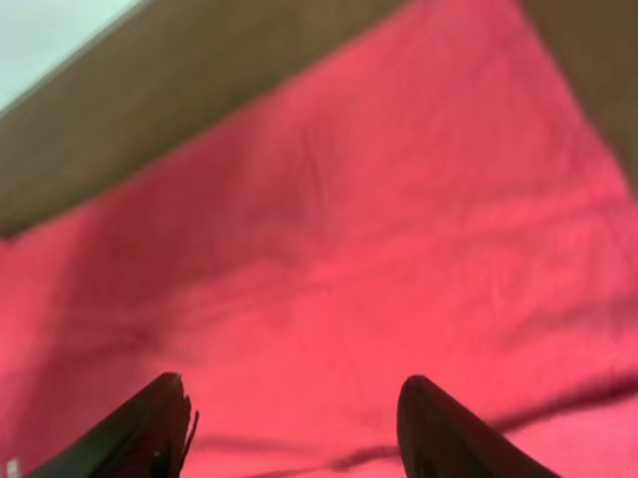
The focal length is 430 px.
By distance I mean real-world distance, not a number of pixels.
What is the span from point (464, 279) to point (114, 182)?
304 mm

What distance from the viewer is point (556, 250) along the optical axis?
234 millimetres

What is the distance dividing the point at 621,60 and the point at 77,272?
425 millimetres

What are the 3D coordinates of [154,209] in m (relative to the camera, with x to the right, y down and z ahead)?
(-0.138, -0.025, 0.352)

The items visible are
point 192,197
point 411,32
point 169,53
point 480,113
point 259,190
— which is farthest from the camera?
point 169,53

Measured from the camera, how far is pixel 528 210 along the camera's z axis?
0.792ft

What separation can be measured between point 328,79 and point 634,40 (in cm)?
17.2

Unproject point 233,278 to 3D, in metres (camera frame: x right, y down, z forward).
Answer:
(-0.063, 0.029, 0.312)

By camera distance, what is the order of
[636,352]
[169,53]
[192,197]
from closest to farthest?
[636,352] → [192,197] → [169,53]

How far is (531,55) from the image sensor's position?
25.2 centimetres

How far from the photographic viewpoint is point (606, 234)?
22.6 cm

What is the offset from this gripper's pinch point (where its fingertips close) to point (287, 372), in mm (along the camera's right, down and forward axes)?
(-15, 54, 190)

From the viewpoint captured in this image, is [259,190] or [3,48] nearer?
[259,190]

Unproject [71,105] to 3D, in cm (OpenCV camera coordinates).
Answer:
(-25.2, -13.6, 41.9)

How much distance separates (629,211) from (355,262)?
0.145 metres

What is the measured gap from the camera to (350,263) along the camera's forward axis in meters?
0.278

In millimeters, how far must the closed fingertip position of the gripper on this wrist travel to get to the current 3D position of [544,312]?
184

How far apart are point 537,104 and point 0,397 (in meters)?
0.518

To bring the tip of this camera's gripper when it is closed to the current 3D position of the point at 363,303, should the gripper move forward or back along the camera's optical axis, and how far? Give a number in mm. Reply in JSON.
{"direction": "forward", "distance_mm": 176}

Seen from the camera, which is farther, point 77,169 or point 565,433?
point 77,169

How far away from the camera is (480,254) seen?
0.248m

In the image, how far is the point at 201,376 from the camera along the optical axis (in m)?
0.311

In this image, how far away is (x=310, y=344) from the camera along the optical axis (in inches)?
11.06

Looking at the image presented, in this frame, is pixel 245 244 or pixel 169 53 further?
pixel 169 53

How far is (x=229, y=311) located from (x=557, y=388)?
20.5 centimetres

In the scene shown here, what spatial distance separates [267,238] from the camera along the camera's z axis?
0.305m

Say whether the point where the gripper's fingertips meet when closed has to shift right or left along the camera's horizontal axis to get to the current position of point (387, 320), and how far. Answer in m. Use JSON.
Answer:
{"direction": "right", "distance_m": 0.047}
